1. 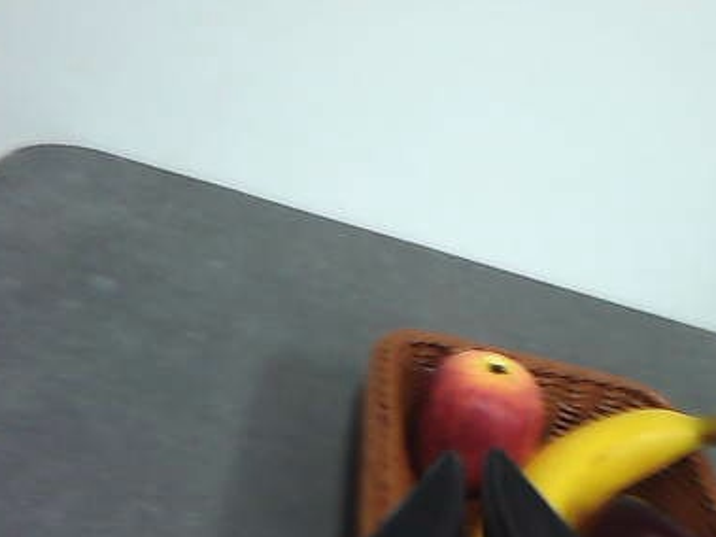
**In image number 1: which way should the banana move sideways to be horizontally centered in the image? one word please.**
Left

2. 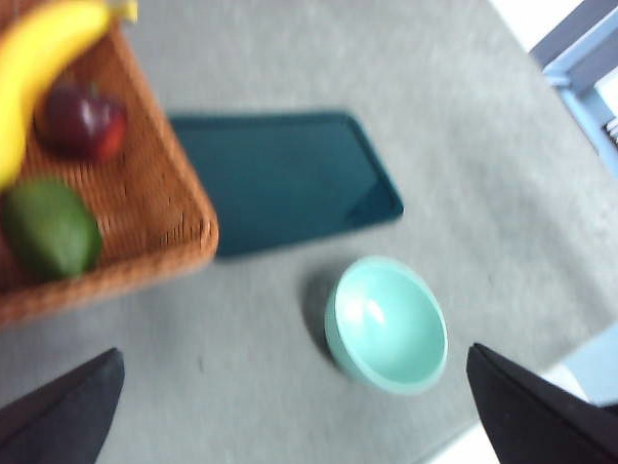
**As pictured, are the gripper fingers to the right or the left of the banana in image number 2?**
Right

